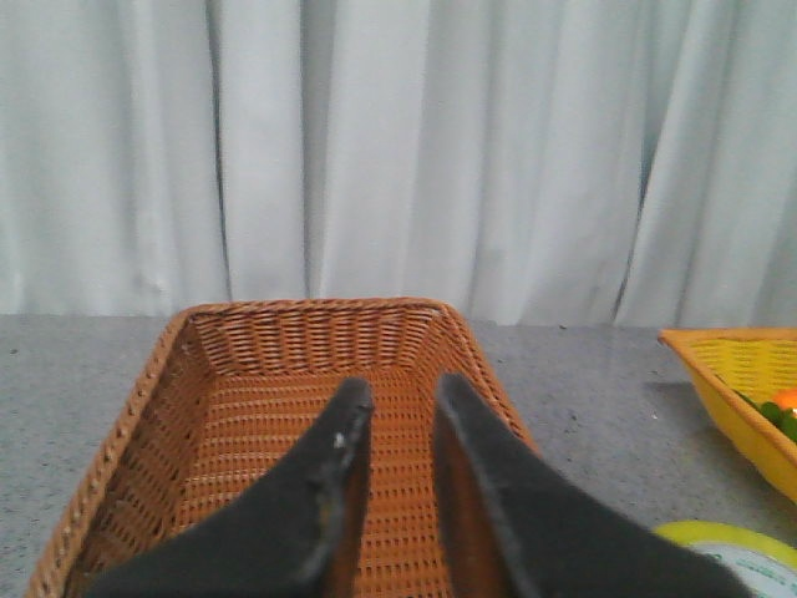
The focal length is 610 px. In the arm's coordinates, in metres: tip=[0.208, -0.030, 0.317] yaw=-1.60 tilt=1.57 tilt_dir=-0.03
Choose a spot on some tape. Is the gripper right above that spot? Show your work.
Tape: pixel (735, 548)
Spot straight below the gripper: below the picture
Error right in the picture ≈ 0.192 m
Error up in the picture ≈ 0.150 m
Picture right, in the arm's axes = (cos(yaw), sin(yaw)) = (cos(-1.60), sin(-1.60)) = (-0.029, -1.000)
Picture up, in the arm's axes = (-sin(yaw), cos(yaw)) = (1.000, -0.029)
Move = error right · picture right + error up · picture up = 0.192 · (-0.029, -1.000) + 0.150 · (1.000, -0.029) = (0.144, -0.196) m
Target = tip + move = (0.208, -0.030) + (0.144, -0.196) = (0.352, -0.226) m
Length of the move = √(0.144² + (-0.196)²) = 0.243 m
Lined up (within 0.02 m)? 0.243 ≥ 0.02, so no
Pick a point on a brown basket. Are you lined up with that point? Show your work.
Brown basket: pixel (311, 308)
Spot straight below the gripper: below the picture
Error right in the picture ≈ -0.058 m
Error up in the picture ≈ 0.397 m
Picture right, in the arm's axes = (cos(yaw), sin(yaw)) = (cos(-1.60), sin(-1.60)) = (-0.029, -1.000)
Picture up, in the arm's axes = (-sin(yaw), cos(yaw)) = (1.000, -0.029)
Move = error right · picture right + error up · picture up = -0.058 · (-0.029, -1.000) + 0.397 · (1.000, -0.029) = (0.399, 0.046) m
Target = tip + move = (0.208, -0.030) + (0.399, 0.046) = (0.607, 0.016) m
Length of the move = √(0.399² + 0.046²) = 0.402 m
Lined up (within 0.02 m)? 0.402 ≥ 0.02, so no
